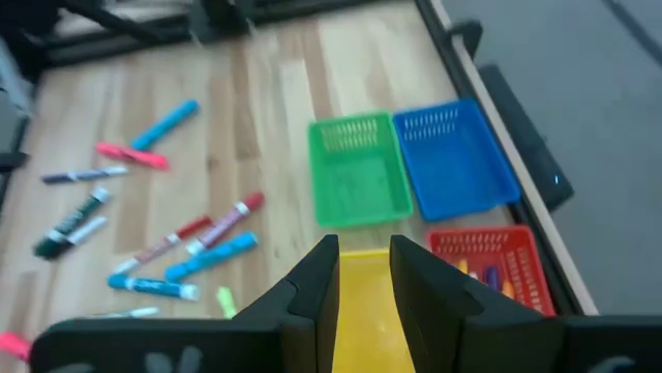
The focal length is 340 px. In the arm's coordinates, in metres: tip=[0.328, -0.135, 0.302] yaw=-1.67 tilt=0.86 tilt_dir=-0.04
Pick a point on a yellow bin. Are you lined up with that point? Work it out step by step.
Yellow bin: at (370, 345)
Going straight down, the gripper lands at: (358, 333)
Offset right in the picture ≈ 0.013 m
Offset up in the picture ≈ -0.013 m
Picture right, in the arm's axes = (cos(yaw), sin(yaw)) = (cos(-1.67), sin(-1.67)) = (-0.099, -0.995)
Picture up, in the arm's axes = (-sin(yaw), cos(yaw)) = (0.995, -0.099)
Move = offset right · picture right + offset up · picture up = 0.013 · (-0.099, -0.995) + (-0.013) · (0.995, -0.099) = (-0.014, -0.012) m
Target = tip + move = (0.328, -0.135) + (-0.014, -0.012) = (0.314, -0.147) m
Length of the move = √((-0.014)² + (-0.012)²) = 0.018 m
Lined up (within 0.02 m)? 0.018 < 0.02, so yes
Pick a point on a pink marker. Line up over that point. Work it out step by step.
Pink marker: at (203, 242)
Going straight down, the gripper lands at: (358, 333)
Offset right in the picture ≈ -0.199 m
Offset up in the picture ≈ 0.107 m
Picture right, in the arm's axes = (cos(yaw), sin(yaw)) = (cos(-1.67), sin(-1.67)) = (-0.099, -0.995)
Picture up, in the arm's axes = (-sin(yaw), cos(yaw)) = (0.995, -0.099)
Move = offset right · picture right + offset up · picture up = -0.199 · (-0.099, -0.995) + 0.107 · (0.995, -0.099) = (0.126, 0.187) m
Target = tip + move = (0.328, -0.135) + (0.126, 0.187) = (0.454, 0.052) m
Length of the move = √(0.126² + 0.187²) = 0.225 m
Lined up to begin with (within 0.02 m)? 0.225 ≥ 0.02, so no
